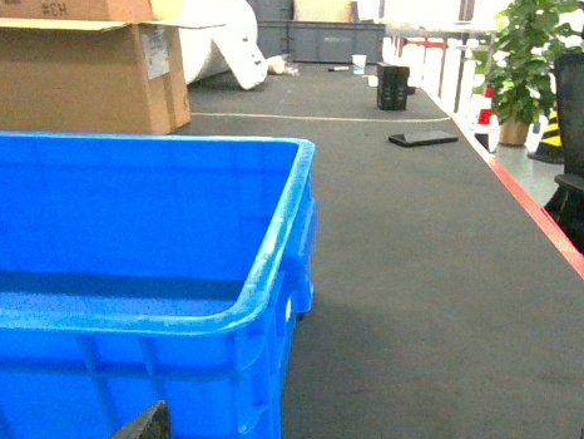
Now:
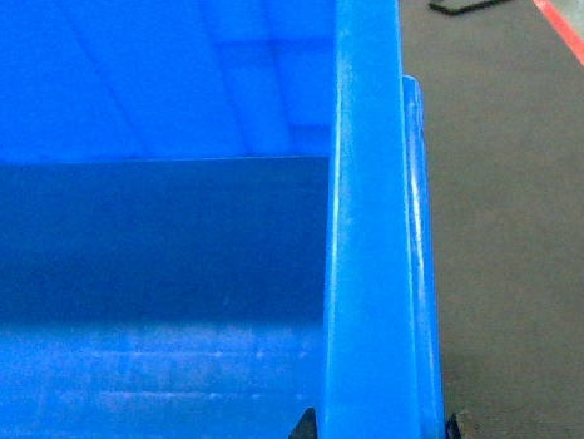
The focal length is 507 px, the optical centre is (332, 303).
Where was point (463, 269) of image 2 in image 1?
[388, 293]
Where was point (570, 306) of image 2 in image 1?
[471, 320]
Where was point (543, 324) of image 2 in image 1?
[447, 329]
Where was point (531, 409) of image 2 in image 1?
[429, 378]
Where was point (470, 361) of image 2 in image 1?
[385, 347]
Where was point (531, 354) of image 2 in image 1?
[435, 345]
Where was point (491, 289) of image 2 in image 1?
[409, 306]
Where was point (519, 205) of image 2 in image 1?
[440, 259]
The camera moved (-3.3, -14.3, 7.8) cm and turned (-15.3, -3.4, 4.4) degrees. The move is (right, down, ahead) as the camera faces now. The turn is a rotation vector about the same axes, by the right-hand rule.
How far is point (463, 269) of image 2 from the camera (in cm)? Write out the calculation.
In image 1: (388, 293)
Lens distortion: small
Without the rotation = (388, 293) rotated by (15.3, 3.4, -4.4) degrees = (416, 147)
Disparity in y = 147 − 269 = -122 px
Pixels from centre = 147 − 303 = -156 px
Depth = (focal length × move down − pixels from centre × move ahead) ÷ disparity = (507 × (-14.3) − (-156) × 7.8) ÷ (-122) = (-7250.1 − (-1216.8)) ÷ (-122) = -6033.3 ÷ (-122) = 49.5 cm
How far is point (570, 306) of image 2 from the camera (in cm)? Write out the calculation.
In image 1: (471, 320)
Lens distortion: small
Without the rotation = (471, 320) rotated by (15.3, 3.4, -4.4) degrees = (504, 169)
Disparity in y = 169 − 306 = -137 px
Pixels from centre = 169 − 303 = -134 px
Depth = (focal length × move down − pixels from centre × move ahead) ÷ disparity = (507 × (-14.3) − (-134) × 7.8) ÷ (-137) = (-7250.1 − (-1045.2)) ÷ (-137) = -6204.9 ÷ (-137) = 45.3 cm
